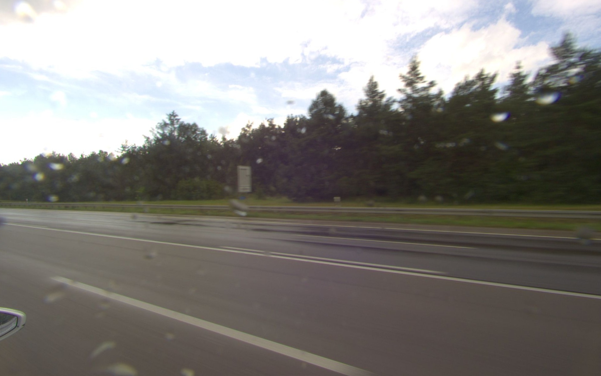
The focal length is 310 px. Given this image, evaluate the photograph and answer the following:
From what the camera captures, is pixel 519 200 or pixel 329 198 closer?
pixel 519 200

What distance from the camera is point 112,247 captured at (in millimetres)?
8994

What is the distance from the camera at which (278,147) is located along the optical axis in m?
49.4

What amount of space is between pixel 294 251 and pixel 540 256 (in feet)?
19.6

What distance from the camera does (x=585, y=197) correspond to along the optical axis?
2070 centimetres

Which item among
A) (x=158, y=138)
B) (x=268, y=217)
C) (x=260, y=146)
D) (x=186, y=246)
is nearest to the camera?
(x=186, y=246)

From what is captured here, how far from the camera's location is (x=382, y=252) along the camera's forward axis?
8.09 meters

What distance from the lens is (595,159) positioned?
2051 cm

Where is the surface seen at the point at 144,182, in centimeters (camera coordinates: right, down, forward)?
(-2322, -81, 4590)

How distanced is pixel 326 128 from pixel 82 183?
63158 millimetres

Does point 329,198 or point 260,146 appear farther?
point 260,146

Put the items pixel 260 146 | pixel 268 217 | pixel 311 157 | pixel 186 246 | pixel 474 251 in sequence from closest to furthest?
pixel 474 251, pixel 186 246, pixel 268 217, pixel 311 157, pixel 260 146

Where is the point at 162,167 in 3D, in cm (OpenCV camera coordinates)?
(-2140, -308, 4806)

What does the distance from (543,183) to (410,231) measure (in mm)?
15263

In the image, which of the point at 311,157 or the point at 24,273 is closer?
the point at 24,273

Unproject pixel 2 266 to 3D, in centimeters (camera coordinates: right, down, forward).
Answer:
(-643, 163, 666)

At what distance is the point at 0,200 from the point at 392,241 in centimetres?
1798

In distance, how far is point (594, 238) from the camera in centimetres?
1036

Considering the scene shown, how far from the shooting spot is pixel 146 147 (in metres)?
48.1

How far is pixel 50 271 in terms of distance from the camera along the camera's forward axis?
603cm

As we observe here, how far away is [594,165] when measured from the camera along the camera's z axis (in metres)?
24.1

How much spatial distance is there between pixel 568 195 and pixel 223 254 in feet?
78.6

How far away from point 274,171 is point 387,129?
76.0 feet
